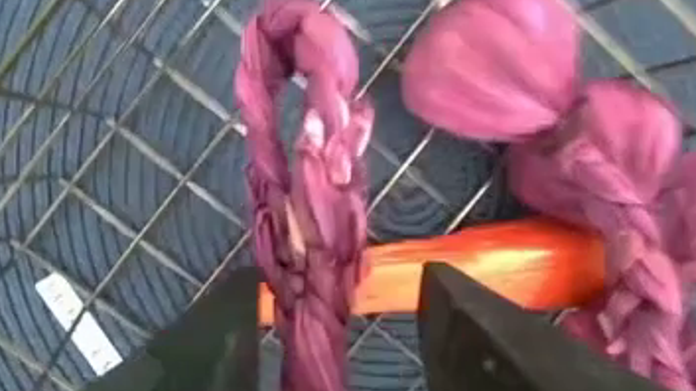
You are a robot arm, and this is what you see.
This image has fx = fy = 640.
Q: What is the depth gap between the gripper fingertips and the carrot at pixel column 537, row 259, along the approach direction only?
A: 9.0 centimeters.
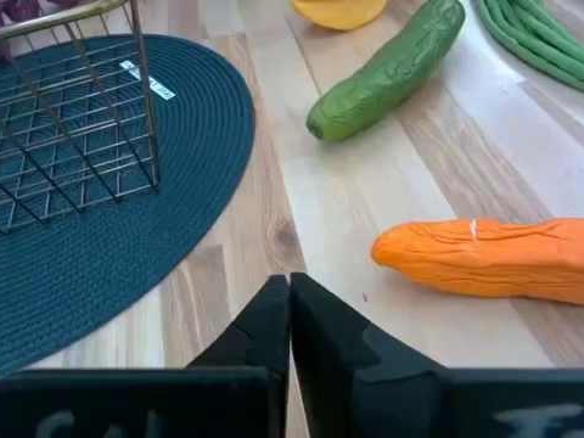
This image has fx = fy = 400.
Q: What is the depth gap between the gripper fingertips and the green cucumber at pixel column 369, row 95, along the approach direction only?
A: 16.7 centimeters.
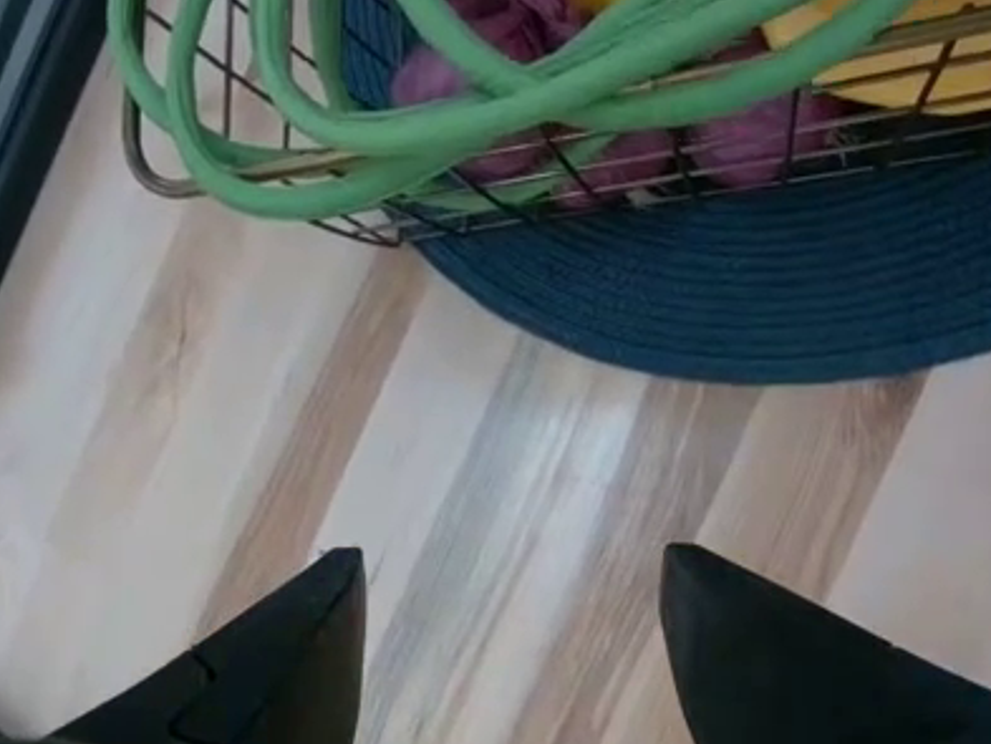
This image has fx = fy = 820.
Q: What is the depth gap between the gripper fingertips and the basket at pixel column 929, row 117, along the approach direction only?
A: 16.5 centimeters.
